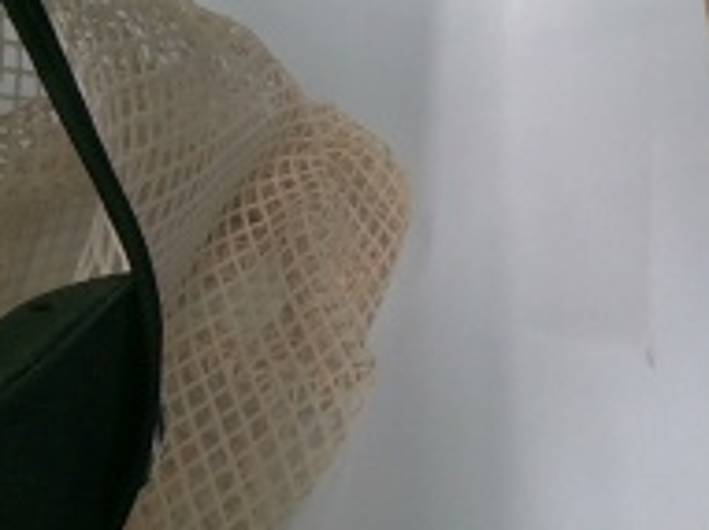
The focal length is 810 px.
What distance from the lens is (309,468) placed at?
21.8cm

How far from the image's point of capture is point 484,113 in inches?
11.36

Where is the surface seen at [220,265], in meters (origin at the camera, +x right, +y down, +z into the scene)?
(-0.038, 0.000, 0.245)

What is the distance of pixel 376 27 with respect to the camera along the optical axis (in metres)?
0.312

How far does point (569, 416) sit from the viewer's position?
22.8 centimetres

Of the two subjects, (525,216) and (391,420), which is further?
(525,216)

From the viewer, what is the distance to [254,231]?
249 millimetres

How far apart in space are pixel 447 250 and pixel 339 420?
0.069m

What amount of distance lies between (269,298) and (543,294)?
0.276 feet

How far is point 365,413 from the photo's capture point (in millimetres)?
232

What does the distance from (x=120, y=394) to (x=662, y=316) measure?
200 mm

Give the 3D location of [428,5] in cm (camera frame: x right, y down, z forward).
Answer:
(3.0, -10.3, 31.8)

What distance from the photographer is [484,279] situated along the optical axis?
25.3 centimetres

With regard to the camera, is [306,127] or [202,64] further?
[306,127]

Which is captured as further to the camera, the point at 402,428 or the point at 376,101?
the point at 376,101

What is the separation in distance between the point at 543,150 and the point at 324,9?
0.105 m

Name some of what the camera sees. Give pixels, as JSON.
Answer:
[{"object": "mesh", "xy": [250, 302]}]

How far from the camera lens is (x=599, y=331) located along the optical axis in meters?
0.242
